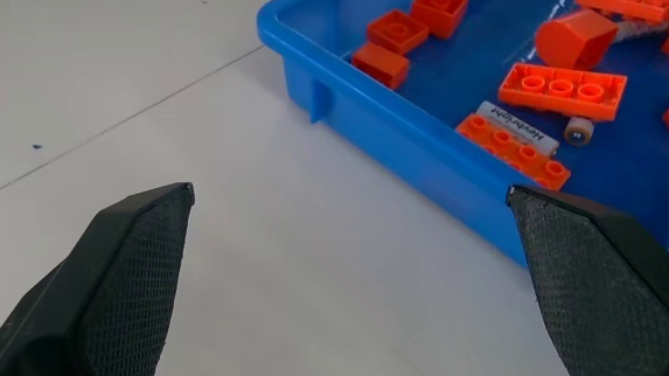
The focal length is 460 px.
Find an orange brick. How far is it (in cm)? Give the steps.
Position in the image: (388, 68)
Edge pixels: (356, 52), (406, 77)
Size in pixels = sqrt((406 - 356)**2 + (77 - 52)**2) = 56 px
Actual size ~ 3.4 cm
Distance from the camera = focal length * actual size / size in pixels = 460 * 3.4 / 56 = 27.9 cm
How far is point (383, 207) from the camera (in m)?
0.23
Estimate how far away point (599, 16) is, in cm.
27.9
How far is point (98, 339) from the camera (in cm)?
6.1
